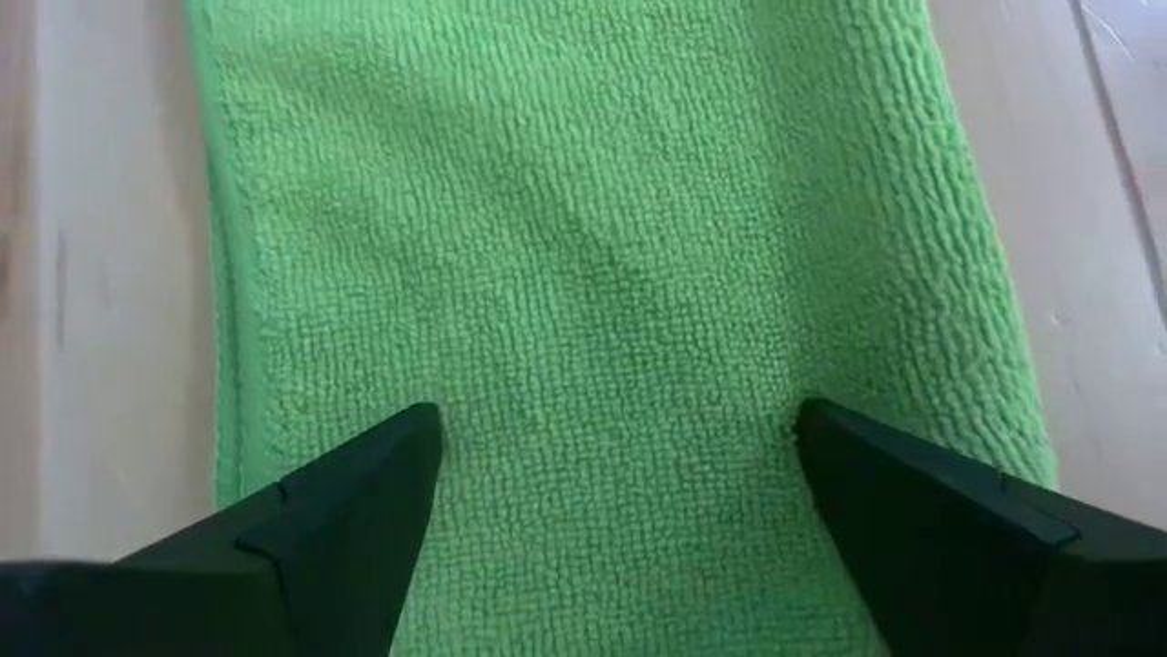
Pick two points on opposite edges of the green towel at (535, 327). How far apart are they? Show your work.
Actual size ≈ 14.5 cm
Opposite edges: (219, 327), (1018, 327)
Size in the image = 1018 - 219 = 799 px
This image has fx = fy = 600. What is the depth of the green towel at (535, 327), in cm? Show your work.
Distance from the camera = focal length * actual size / size in the image = 600 * 14.5 / 799 = 10.9 cm
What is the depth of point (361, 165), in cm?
11.6
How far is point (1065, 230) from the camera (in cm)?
11.1
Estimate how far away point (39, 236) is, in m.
0.119
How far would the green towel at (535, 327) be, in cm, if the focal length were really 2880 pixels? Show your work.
Distance from the camera = focal length * actual size / size in the image = 2880 * 14.5 / 799 = 52.3 cm
